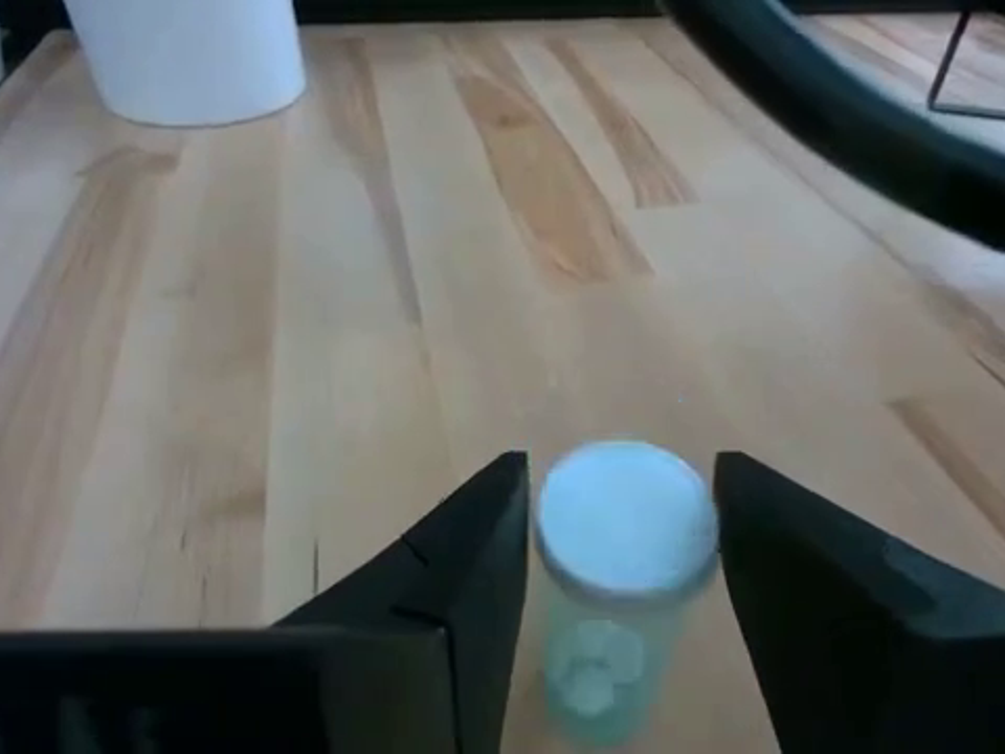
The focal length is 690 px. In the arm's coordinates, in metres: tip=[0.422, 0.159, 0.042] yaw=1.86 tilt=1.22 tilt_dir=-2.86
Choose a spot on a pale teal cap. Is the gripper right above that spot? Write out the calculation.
Pale teal cap: pixel (624, 516)
Where the gripper would land: (638, 486)
Offset right in the picture ≈ -0.003 m
Offset up in the picture ≈ -0.010 m
Picture right, in the arm's axes = (cos(yaw), sin(yaw)) = (cos(1.86), sin(1.86)) = (-0.285, 0.958)
Picture up, in the arm's axes = (-sin(yaw), cos(yaw)) = (-0.958, -0.285)
Move = offset right × picture right + offset up × picture up = -0.003 × (-0.285, 0.958) + (-0.010) × (-0.958, -0.285) = (0.010, 0.000) m
Goal = tip + move = (0.422, 0.159) + (0.010, 0.000) = (0.432, 0.159) m
Length of the move = √(0.010² + 0.000²) = 0.010 m
Lined up (within 0.02 m)? 0.010 < 0.02, so yes
